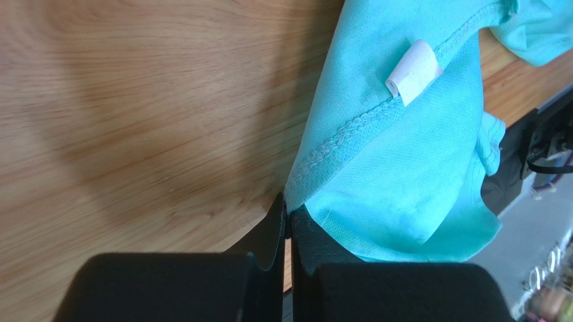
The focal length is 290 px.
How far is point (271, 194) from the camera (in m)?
0.150
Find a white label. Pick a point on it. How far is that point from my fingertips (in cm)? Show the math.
Where the fingertips would meet: pixel (289, 201), depth ≈ 14.9 cm
White label: pixel (413, 70), depth ≈ 12.1 cm
Ahead = object depth - fingertip depth = 12.1 - 14.9 = -2.8 cm
Right of the fingertips ≈ 5.2 cm
Down from the fingertips ≈ -5.8 cm
Total distance = √(ahead² + right² + down²) = √((-2.8)² + 5.2² + (-5.8)²) = 8.3 cm
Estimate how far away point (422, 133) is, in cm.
15.9
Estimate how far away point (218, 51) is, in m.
0.111
